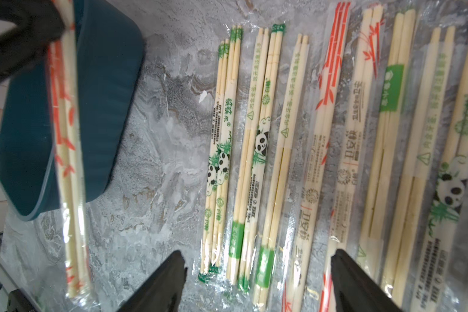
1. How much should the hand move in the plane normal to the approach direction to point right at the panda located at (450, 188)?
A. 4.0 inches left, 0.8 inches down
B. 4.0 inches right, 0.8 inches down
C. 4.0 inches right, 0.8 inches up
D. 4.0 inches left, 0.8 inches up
C
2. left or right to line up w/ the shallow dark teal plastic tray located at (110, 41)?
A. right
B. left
B
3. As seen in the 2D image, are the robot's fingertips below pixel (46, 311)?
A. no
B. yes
A
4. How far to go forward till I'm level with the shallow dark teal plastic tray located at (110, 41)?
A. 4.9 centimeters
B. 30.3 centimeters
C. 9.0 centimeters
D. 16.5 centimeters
D
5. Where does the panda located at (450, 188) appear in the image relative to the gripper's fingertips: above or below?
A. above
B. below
A
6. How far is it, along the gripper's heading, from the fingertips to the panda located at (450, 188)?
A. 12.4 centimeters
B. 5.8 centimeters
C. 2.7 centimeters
C
